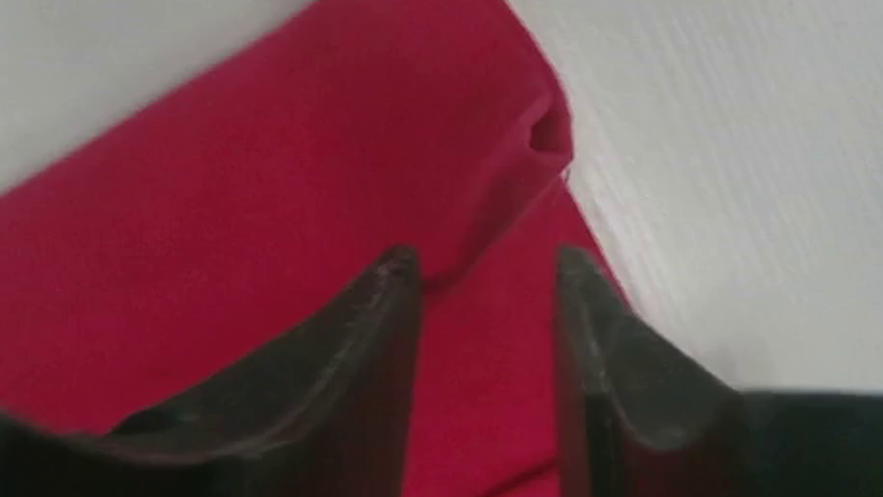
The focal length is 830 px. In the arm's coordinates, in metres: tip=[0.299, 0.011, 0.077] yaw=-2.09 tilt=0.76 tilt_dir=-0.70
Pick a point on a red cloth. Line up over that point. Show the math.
Red cloth: at (365, 137)
Where the gripper would land: (446, 207)
Gap right in the picture ≈ -0.019 m
Gap up in the picture ≈ 0.018 m
Picture right, in the arm's axes = (cos(yaw), sin(yaw)) = (cos(-2.09), sin(-2.09)) = (-0.496, -0.868)
Picture up, in the arm's axes = (-sin(yaw), cos(yaw)) = (0.868, -0.496)
Move = gap right · picture right + gap up · picture up = -0.019 · (-0.496, -0.868) + 0.018 · (0.868, -0.496) = (0.025, 0.008) m
Target = tip + move = (0.299, 0.011) + (0.025, 0.008) = (0.324, 0.019) m
Length of the move = √(0.025² + 0.008²) = 0.026 m
Lined up before moving (within 0.02 m)? 0.026 ≥ 0.02, so no
